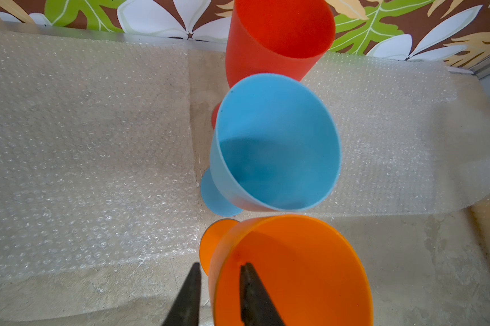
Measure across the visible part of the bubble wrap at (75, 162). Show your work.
True size ≈ 30.4 cm
Endpoints: (75, 39), (75, 268)
Size in the image = 268 − 39 = 229 px
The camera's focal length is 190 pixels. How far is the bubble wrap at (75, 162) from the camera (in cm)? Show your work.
Distance = focal length × true size ÷ size in the image = 190 × 30.4 ÷ 229 = 25.2 cm
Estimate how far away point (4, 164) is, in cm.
23.0
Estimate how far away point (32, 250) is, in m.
0.21
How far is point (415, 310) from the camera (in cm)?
27.5
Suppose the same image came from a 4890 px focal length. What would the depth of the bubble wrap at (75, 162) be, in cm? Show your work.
Distance = focal length × true size ÷ size in the image = 4890 × 30.4 ÷ 229 = 649.2 cm
